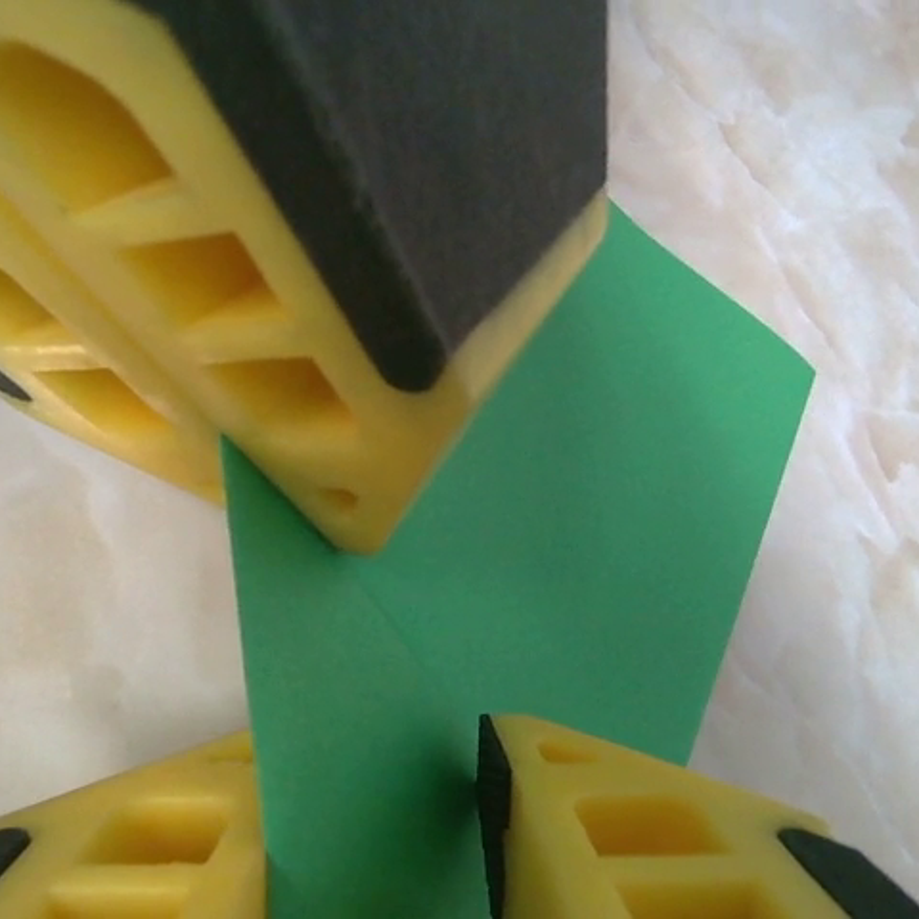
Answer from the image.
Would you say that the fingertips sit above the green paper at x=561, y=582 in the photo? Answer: no
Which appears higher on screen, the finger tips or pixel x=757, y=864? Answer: the finger tips
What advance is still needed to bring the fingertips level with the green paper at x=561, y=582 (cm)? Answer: 2.5
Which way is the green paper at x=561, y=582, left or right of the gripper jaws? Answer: right
